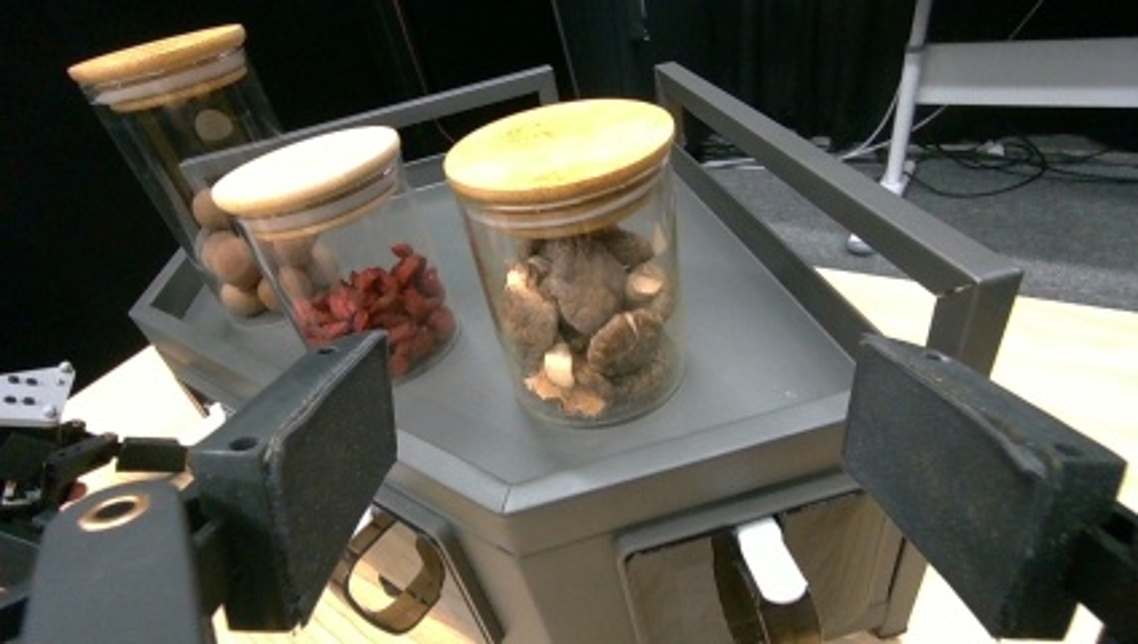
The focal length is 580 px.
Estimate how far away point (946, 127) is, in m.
1.72
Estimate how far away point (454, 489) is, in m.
0.16
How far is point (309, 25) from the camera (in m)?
1.20
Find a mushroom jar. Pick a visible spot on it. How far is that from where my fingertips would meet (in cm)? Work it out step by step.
Where the fingertips would meet: pixel (613, 366), depth ≈ 11.2 cm
Mushroom jar: pixel (559, 175), depth ≈ 14.7 cm
Ahead = object depth − fingertip depth = 14.7 − 11.2 = 3.5 cm
Right of the fingertips ≈ -1.1 cm
Down from the fingertips ≈ -4.6 cm
Straight-line distance = √(ahead² + right² + down²) = √(3.5² + (-1.1)² + (-4.6)²) = 5.9 cm
